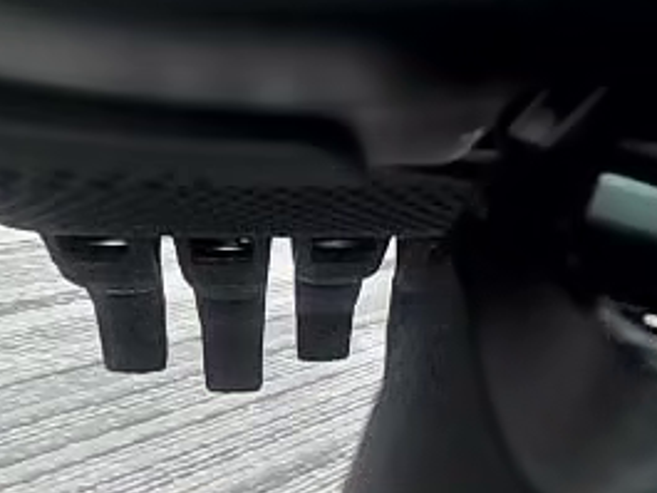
The spot at pixel x=447, y=224 is at a depth of 7.5 cm.
The camera depth at the spot at pixel x=640, y=211 is 6.3 cm.
The spot at pixel x=321, y=157 appears at a camera distance of 6.3 cm.
The estimated distance from the spot at pixel x=640, y=211 to the spot at pixel x=400, y=241 is 2.7 cm.
The straight-line distance between the spot at pixel x=83, y=187 and the spot at pixel x=187, y=169 is 1.2 cm.
Straight-line distance, the spot at pixel x=447, y=224 to the spot at pixel x=321, y=157: 1.8 cm.
The estimated depth of the spot at pixel x=83, y=187 from the camera is 7.2 cm.
The spot at pixel x=187, y=169 is at a depth of 6.7 cm.
